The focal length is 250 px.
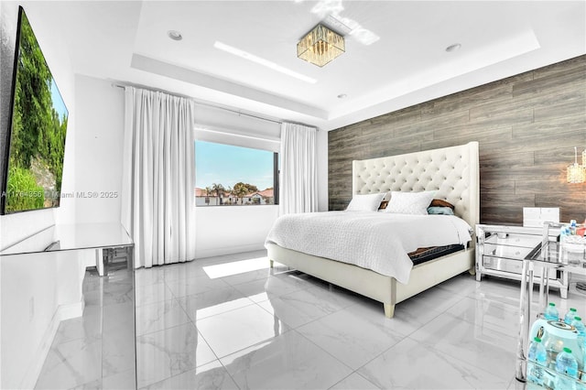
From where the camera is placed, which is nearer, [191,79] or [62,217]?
[62,217]

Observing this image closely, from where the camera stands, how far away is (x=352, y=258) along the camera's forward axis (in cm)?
225

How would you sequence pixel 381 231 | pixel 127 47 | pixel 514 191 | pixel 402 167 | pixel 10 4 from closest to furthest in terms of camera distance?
pixel 10 4 < pixel 381 231 < pixel 127 47 < pixel 514 191 < pixel 402 167

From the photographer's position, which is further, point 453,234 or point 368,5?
point 453,234

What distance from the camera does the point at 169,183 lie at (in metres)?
3.55

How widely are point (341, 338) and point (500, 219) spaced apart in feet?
9.05

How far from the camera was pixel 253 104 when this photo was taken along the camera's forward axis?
396cm

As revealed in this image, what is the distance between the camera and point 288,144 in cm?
491

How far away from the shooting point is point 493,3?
7.03 feet

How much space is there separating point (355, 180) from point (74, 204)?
4184 millimetres

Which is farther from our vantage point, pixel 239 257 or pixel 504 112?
pixel 239 257

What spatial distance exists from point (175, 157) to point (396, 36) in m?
3.15

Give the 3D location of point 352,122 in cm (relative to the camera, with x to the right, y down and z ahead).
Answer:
(117, -142, 489)

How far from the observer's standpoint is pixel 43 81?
1354mm

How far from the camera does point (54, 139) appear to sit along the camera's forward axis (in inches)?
62.3

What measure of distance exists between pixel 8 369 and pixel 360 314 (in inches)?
79.0

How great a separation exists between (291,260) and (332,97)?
9.07ft

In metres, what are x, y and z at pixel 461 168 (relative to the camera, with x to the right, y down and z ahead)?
(2.25, -0.35, 3.32)

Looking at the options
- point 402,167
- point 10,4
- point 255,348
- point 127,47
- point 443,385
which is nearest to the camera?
point 10,4

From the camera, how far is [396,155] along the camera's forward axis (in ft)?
13.9

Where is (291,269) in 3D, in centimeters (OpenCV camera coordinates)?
(-2, 101, 339)

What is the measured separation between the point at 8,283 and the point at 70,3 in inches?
84.7

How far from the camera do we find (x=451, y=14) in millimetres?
2279
